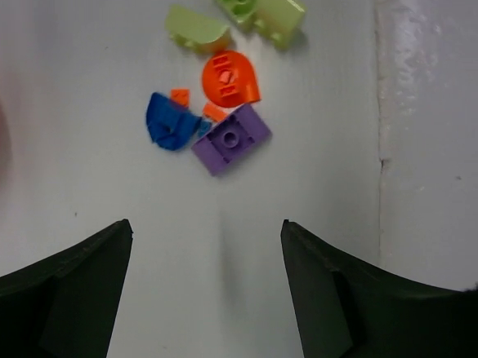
Suppose the purple brick at (231, 139) stays put and the silver strip at (425, 117) is blown toward it. Would the silver strip at (425, 117) drift to the right in the photo?
No.

Which edge of the image, left or right, should be trimmed inward to remove the silver strip at (425, 117) while keeping the purple brick at (231, 139)?
Right.

